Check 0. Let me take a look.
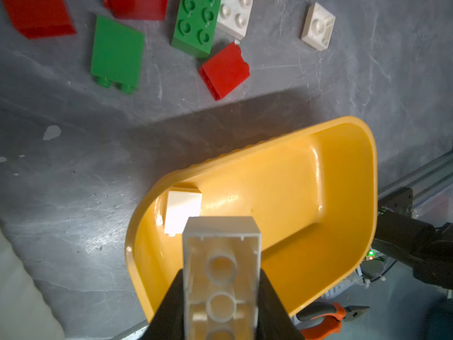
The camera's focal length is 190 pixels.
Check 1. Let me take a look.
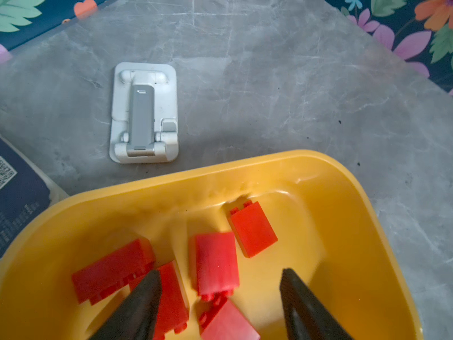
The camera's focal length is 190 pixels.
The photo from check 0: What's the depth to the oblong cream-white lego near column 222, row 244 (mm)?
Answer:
66 millimeters
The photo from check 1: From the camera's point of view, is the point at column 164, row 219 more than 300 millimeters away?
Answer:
No
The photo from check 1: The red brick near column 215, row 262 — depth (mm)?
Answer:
151 millimeters
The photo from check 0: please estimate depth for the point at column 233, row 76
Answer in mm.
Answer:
178 millimeters
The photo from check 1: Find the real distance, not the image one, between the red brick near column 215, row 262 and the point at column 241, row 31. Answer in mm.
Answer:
288 millimeters
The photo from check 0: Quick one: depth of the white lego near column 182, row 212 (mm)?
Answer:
175 millimeters
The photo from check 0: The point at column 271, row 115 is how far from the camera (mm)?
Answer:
214 millimeters
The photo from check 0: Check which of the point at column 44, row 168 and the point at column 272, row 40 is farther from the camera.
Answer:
The point at column 272, row 40
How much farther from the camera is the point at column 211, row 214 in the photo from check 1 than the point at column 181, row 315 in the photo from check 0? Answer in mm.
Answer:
117 millimeters
